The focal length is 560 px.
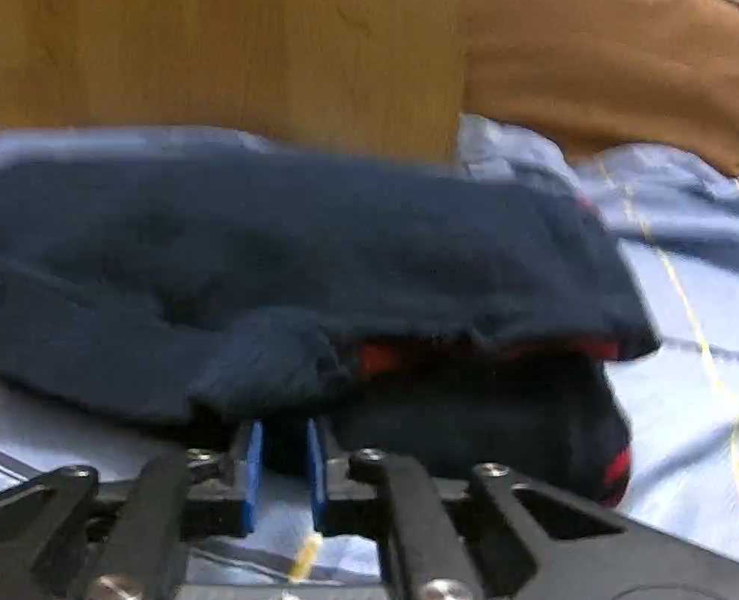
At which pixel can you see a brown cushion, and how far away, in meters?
(608,59), 0.409 meters

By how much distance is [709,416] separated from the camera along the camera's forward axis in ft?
0.57

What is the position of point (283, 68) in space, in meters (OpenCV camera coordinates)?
(-0.075, -0.216, 0.477)

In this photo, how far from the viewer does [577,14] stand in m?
0.40

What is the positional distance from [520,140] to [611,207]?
11.9cm

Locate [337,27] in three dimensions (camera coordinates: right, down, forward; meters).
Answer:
(-0.023, -0.245, 0.453)

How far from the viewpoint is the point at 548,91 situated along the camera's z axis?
432 millimetres

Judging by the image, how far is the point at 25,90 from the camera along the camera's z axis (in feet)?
1.75

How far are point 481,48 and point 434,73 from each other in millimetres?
47

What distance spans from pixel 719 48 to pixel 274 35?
407mm

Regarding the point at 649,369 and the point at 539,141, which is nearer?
the point at 649,369

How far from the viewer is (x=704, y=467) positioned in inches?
6.08

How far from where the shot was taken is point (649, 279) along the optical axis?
267 millimetres

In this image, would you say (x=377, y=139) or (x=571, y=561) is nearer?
(x=571, y=561)

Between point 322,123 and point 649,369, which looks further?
point 322,123

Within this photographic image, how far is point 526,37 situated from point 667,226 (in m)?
0.21

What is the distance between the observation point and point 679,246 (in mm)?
314

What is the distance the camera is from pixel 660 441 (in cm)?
16.3
